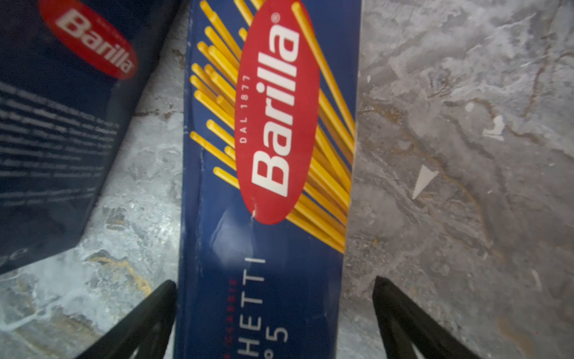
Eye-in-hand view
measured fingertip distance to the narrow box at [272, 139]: 0.067 m.
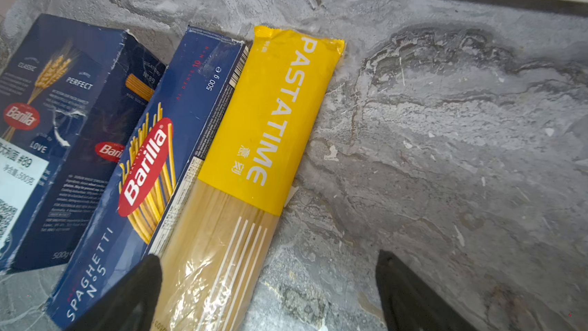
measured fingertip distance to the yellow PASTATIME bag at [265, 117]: 0.120 m.
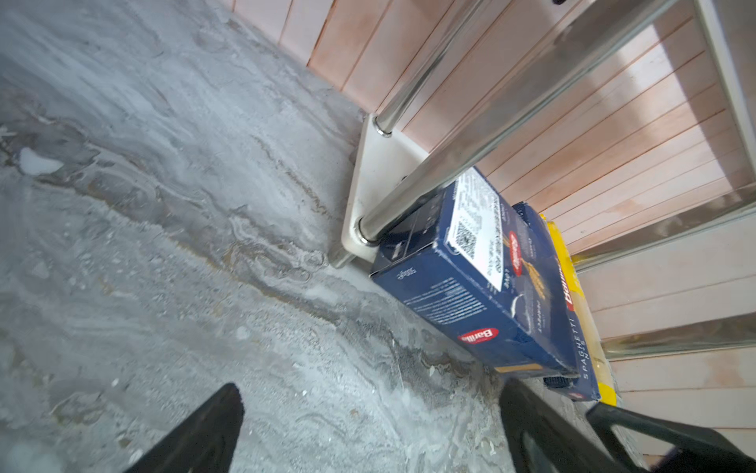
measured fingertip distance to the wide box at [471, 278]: 0.117 m.
